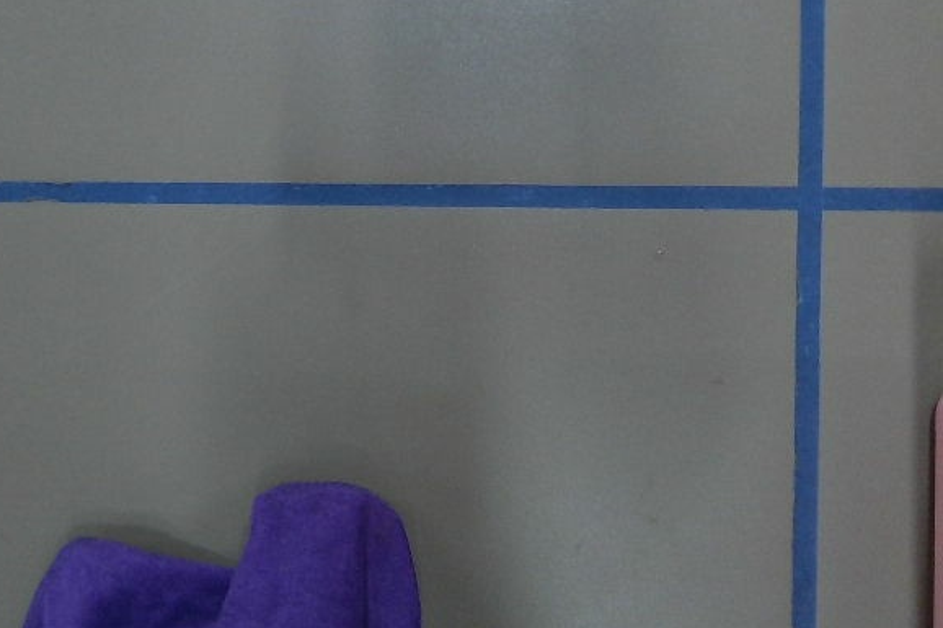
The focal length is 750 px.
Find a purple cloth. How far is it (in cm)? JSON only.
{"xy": [317, 597], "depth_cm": 28.3}
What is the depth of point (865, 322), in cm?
31.2
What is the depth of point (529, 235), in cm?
32.7
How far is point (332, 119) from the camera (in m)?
0.336
